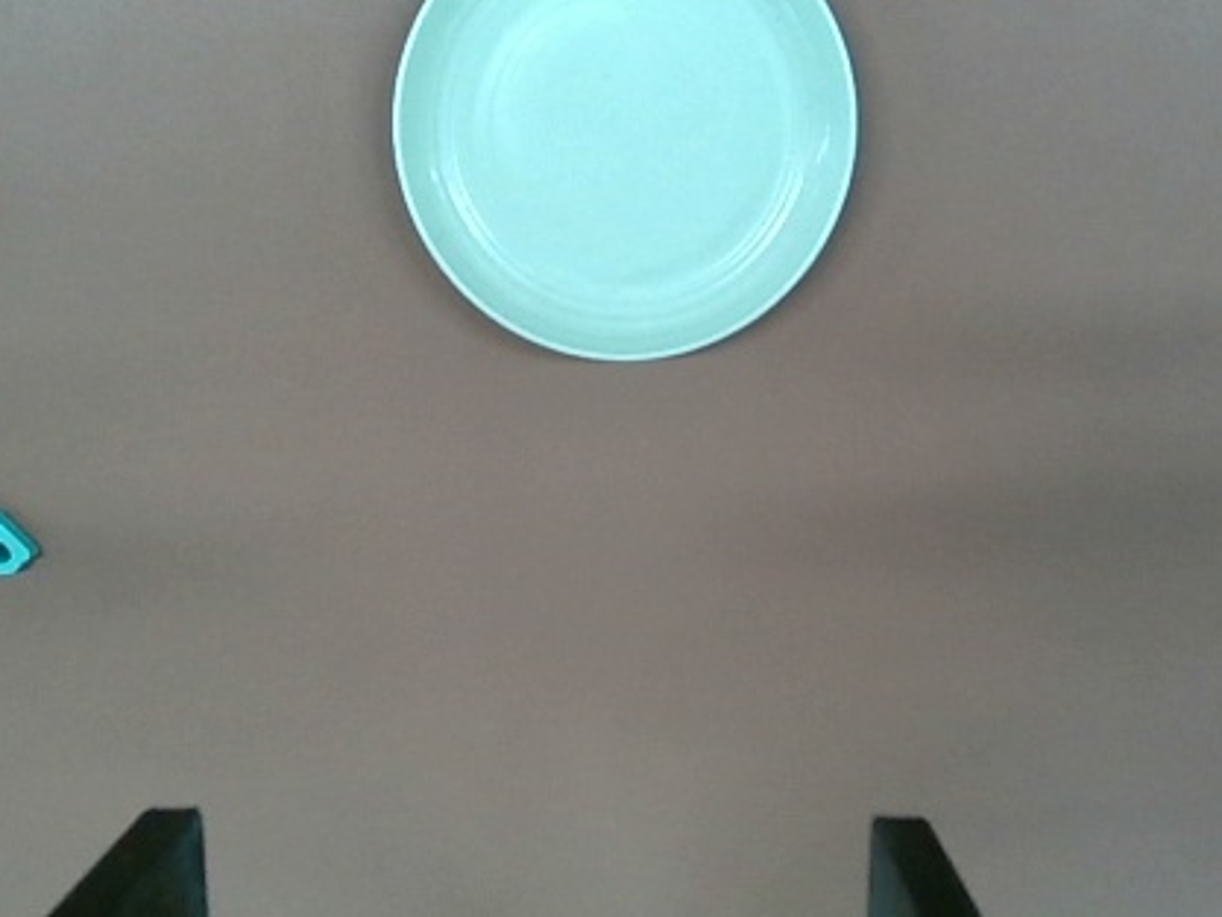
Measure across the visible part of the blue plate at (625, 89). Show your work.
Real span ~ 19.7 cm
Edges: (394, 123), (854, 123)
Span in the image = 854 - 394 = 460 px
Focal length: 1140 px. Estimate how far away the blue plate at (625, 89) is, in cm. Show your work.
Distance from the camera = focal length * real span / span in the image = 1140 * 19.7 / 460 = 48.8 cm
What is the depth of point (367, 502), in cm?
55.9
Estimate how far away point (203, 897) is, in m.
0.158
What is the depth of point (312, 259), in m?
0.524
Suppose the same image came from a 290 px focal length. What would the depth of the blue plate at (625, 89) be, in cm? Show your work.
Distance from the camera = focal length * real span / span in the image = 290 * 19.7 / 460 = 12.4 cm
